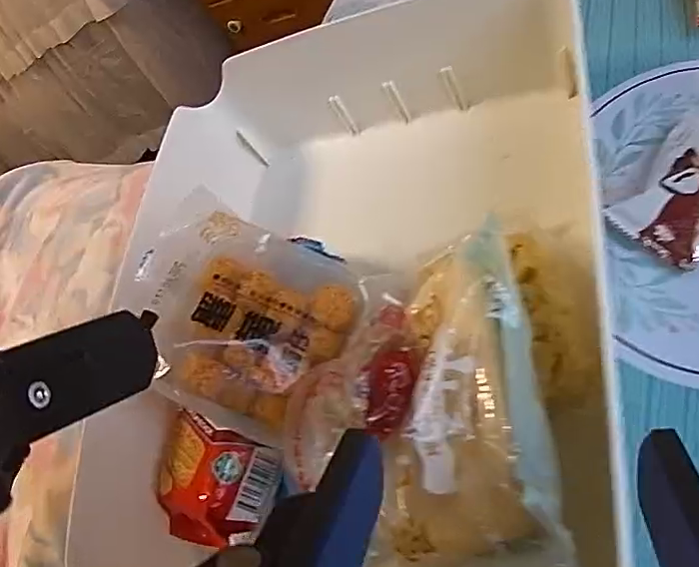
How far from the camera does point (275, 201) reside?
41.0 centimetres

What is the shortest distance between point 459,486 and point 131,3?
1.345 metres

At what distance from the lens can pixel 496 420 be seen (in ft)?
0.647

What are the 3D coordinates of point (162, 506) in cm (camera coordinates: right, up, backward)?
(-10.7, -11.7, -30.6)

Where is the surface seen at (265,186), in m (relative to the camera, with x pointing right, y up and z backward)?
(-0.060, 0.066, -0.421)

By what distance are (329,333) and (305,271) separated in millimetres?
37

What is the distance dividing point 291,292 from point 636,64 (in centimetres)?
24.4

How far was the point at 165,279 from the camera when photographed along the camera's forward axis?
0.272 metres

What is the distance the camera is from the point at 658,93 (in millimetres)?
307

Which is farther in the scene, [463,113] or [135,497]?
[463,113]

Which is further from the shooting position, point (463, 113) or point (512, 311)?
point (463, 113)

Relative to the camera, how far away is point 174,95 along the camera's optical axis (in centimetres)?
138.7

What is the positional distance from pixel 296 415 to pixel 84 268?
1.848 ft

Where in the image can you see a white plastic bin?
(598, 295)

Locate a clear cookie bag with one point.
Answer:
[254, 330]

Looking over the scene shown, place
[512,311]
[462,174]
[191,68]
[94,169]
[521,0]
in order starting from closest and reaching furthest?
1. [512,311]
2. [521,0]
3. [462,174]
4. [94,169]
5. [191,68]

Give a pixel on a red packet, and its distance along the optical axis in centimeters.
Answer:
(209, 475), 27.6 centimeters

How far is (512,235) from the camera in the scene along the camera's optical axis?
0.281 m

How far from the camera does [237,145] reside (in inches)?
16.22

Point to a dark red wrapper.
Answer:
(698, 196)

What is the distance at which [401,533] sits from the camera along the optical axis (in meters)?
0.189
